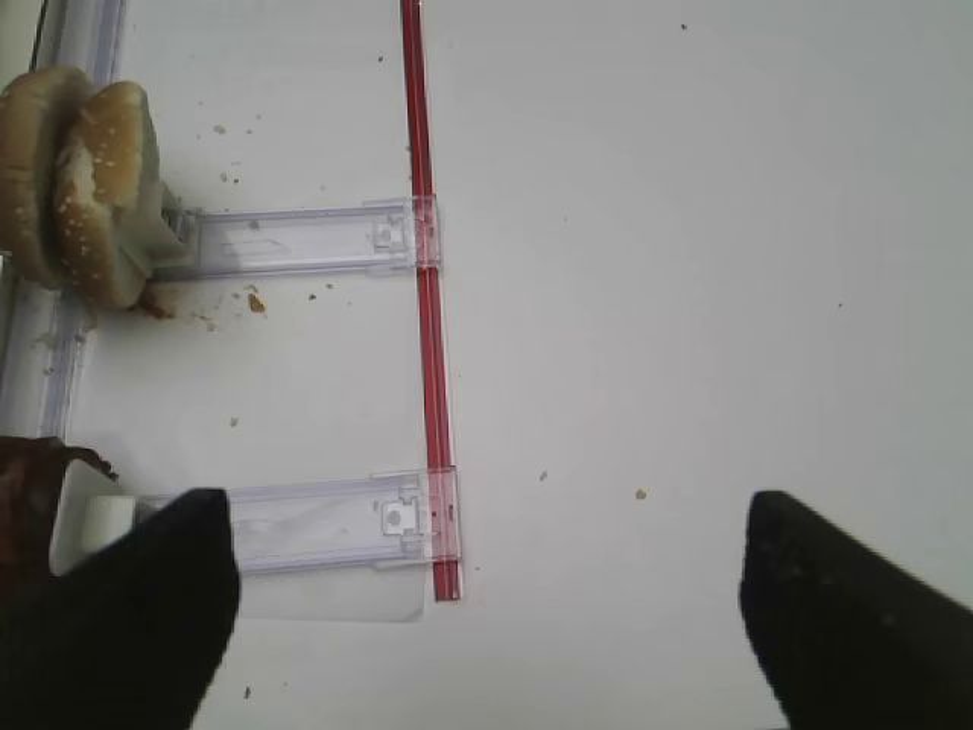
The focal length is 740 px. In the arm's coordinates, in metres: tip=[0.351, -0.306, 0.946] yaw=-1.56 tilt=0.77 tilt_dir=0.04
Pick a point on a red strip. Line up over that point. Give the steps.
Red strip: pixel (431, 304)
Where the gripper would land: (496, 609)
Error right in the image ~ -0.032 m
Error up in the image ~ 0.136 m
Image right, in the arm's axes = (cos(yaw), sin(yaw)) = (cos(-1.56), sin(-1.56)) = (0.011, -1.000)
Image up, in the arm's axes = (-sin(yaw), cos(yaw)) = (1.000, 0.011)
Move = error right * image right + error up * image up = -0.032 * (0.011, -1.000) + 0.136 * (1.000, 0.011) = (0.136, 0.033) m
Target = tip + move = (0.351, -0.306) + (0.136, 0.033) = (0.487, -0.273) m
Length of the move = sqrt(0.136**2 + 0.033**2) = 0.140 m
Already lined up (within 0.02 m)? 0.140 >= 0.02, so no
